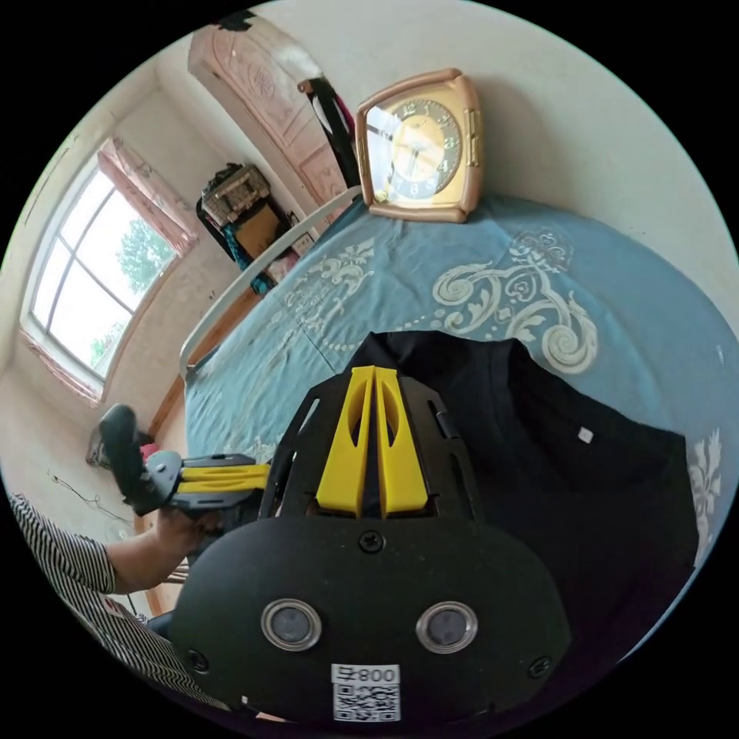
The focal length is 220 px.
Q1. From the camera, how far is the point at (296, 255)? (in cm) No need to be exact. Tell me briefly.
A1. That's 183 cm.

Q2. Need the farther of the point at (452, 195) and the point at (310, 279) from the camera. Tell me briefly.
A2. That would be the point at (310, 279).

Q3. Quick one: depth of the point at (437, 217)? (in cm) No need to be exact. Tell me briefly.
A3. I'd estimate 45 cm.

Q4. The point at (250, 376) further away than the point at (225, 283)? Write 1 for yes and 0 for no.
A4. 0

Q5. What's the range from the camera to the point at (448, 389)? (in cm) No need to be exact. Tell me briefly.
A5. It's 26 cm away.

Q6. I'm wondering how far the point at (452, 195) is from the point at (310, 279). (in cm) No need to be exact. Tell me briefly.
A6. I'd say 46 cm.

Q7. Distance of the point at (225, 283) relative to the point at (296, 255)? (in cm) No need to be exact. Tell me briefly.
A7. I'd say 139 cm.

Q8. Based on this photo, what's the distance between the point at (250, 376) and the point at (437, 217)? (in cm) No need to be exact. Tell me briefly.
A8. Around 63 cm, point to point.

